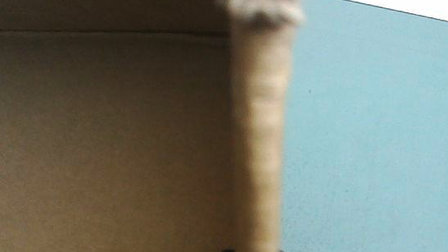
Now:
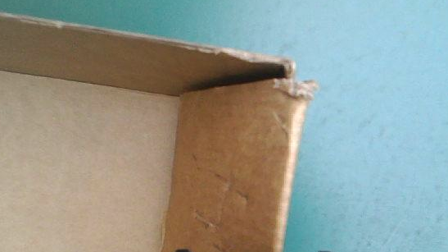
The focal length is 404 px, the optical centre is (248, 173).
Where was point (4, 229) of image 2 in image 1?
out of view
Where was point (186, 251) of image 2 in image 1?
on the gripper
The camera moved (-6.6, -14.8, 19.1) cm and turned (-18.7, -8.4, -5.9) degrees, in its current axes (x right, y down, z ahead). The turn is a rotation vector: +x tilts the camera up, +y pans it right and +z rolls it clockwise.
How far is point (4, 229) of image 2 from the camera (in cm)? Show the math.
Same point in image 1: out of view, so can't triangulate
Estimated depth ≈ 22.9 cm
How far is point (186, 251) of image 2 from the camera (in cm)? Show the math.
Same point in image 1: it moves with the camera, so can't triangulate
Estimated depth ≈ 11.6 cm
